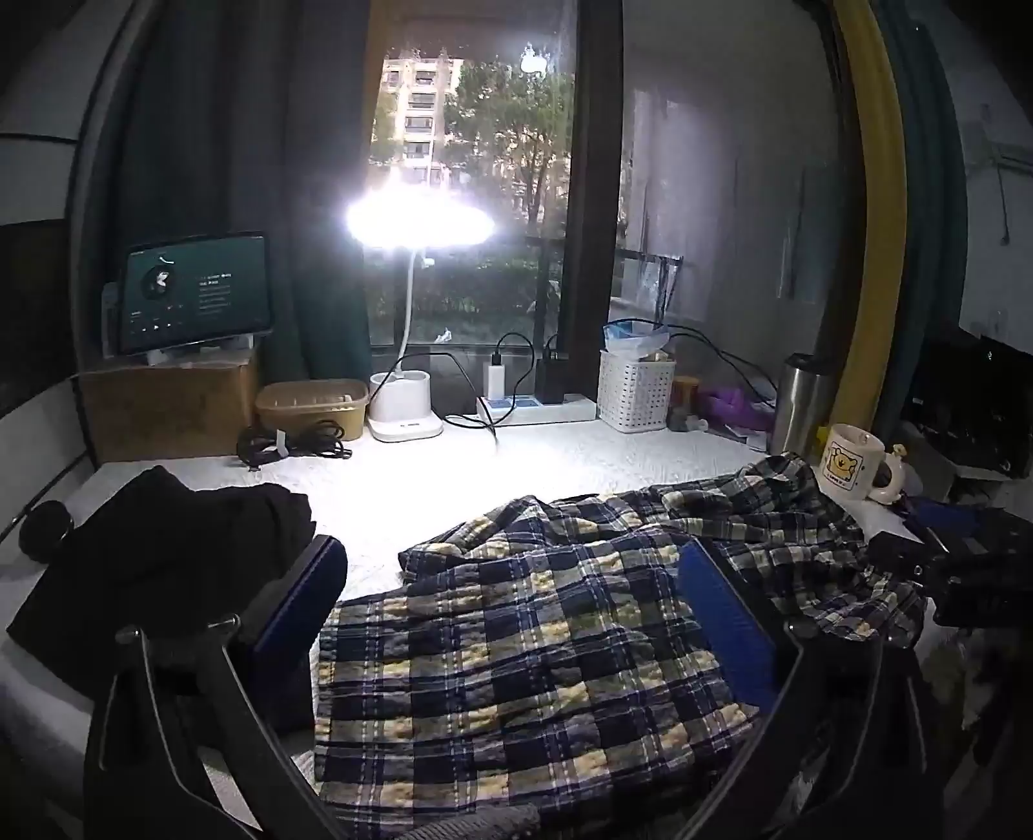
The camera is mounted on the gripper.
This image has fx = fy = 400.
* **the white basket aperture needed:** 11.8 cm
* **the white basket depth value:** 58.4 cm
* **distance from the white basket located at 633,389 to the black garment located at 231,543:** 55.0 cm
